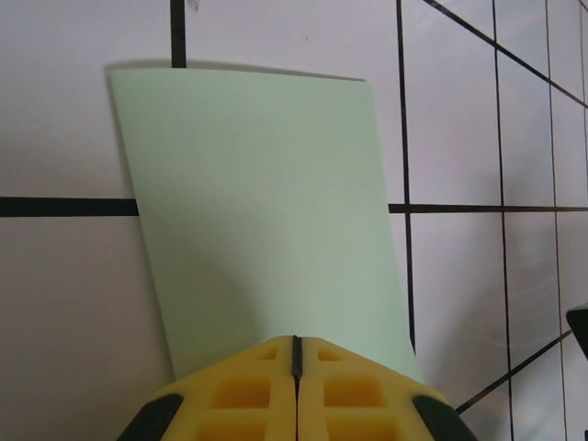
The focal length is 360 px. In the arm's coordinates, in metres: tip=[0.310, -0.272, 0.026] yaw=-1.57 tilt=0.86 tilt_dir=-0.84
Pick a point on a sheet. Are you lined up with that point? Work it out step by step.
Sheet: at (262, 203)
Spot straight below the gripper: (259, 341)
Error right in the image: about 0.001 m
Error up in the image: about 0.041 m
Image right, in the arm's axes = (cos(yaw), sin(yaw)) = (cos(-1.57), sin(-1.57)) = (0.001, -1.000)
Image up, in the arm's axes = (-sin(yaw), cos(yaw)) = (1.000, 0.001)
Move = error right * image right + error up * image up = 0.001 * (0.001, -1.000) + 0.041 * (1.000, 0.001) = (0.041, -0.001) m
Goal = tip + move = (0.310, -0.272) + (0.041, -0.001) = (0.351, -0.273) m
Length of the move = sqrt(0.041^2 + (-0.001)^2) = 0.041 m
Lined up (within 0.02 m)? 0.041 >= 0.02, so no
